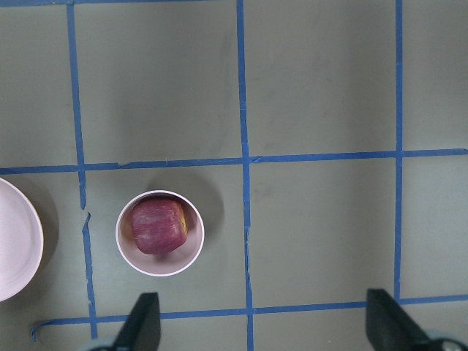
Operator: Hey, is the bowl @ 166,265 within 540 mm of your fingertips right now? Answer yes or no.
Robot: yes
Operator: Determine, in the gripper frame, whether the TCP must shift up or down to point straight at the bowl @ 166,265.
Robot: down
